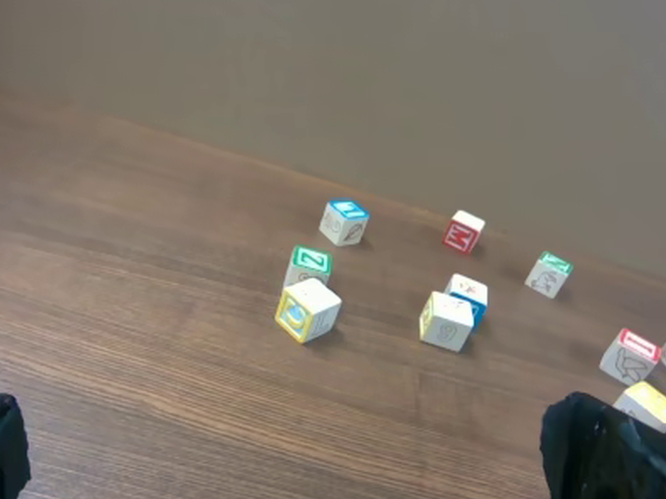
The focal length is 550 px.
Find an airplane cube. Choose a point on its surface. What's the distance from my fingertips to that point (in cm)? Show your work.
Where the fingertips would meet: pixel (289, 422), depth ~ 9.5 cm
Airplane cube: pixel (306, 312), depth ~ 36.8 cm
Ahead = object depth - fingertip depth = 36.8 - 9.5 = 27.3 cm
Right of the fingertips ~ 0.8 cm
Down from the fingertips ~ 2.2 cm
Straight-line distance = sqrt(ahead**2 + right**2 + down**2) = sqrt(27.3**2 + 0.8**2 + 2.2**2) = 27.4 cm
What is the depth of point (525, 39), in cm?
53.7
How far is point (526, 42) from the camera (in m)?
0.539
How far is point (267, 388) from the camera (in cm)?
33.3
